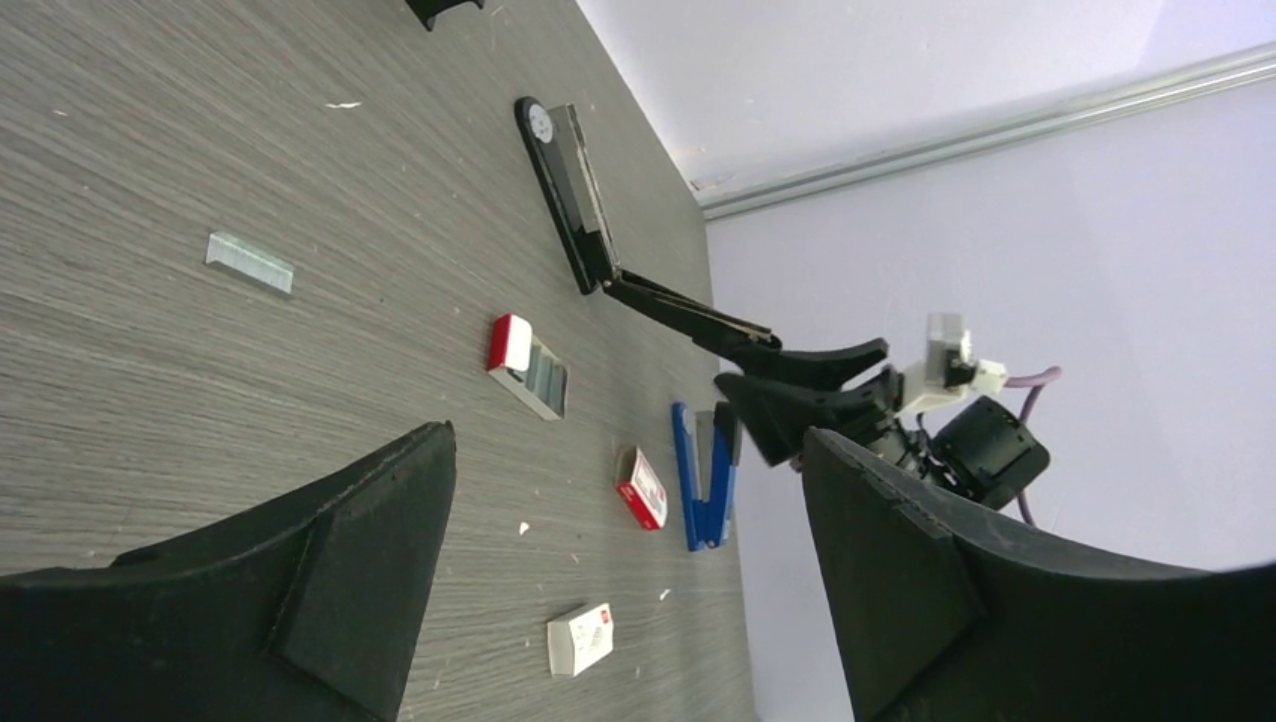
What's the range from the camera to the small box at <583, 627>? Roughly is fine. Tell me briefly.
Maybe 39 centimetres.
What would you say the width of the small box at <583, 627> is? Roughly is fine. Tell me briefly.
3 centimetres wide.
